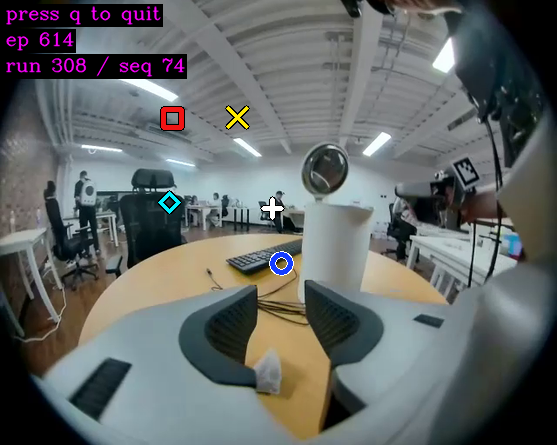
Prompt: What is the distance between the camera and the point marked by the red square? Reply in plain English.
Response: The depth is 1.8m.

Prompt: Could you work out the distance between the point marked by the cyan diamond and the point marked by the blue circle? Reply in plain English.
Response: My estimate is 1.0m.

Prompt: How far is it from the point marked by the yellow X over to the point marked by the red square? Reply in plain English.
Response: approx 1.4m

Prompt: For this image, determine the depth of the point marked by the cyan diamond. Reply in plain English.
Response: 0.9m from the camera.

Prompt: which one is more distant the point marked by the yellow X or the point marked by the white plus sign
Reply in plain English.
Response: The point marked by the white plus sign sits farther back.

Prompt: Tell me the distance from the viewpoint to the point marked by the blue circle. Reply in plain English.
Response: I'd say 0.5m.

